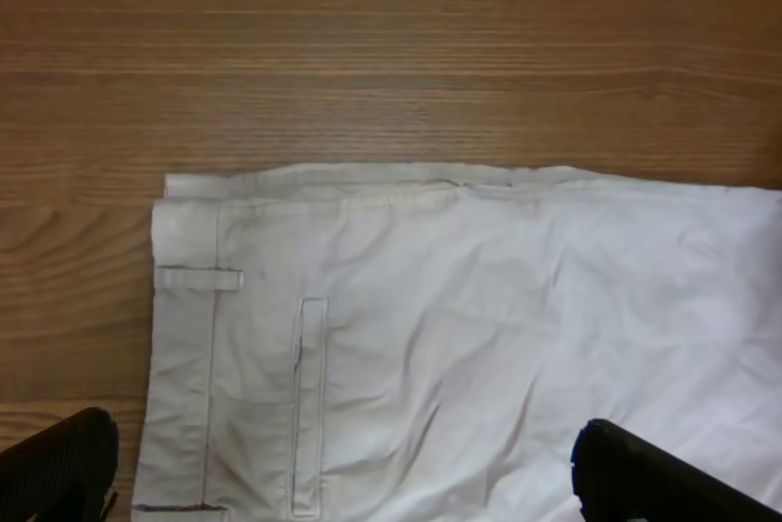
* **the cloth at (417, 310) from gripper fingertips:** 251 mm
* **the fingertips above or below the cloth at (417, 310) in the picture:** below
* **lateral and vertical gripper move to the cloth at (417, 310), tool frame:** right by 48 mm; down by 107 mm
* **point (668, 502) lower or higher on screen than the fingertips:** lower
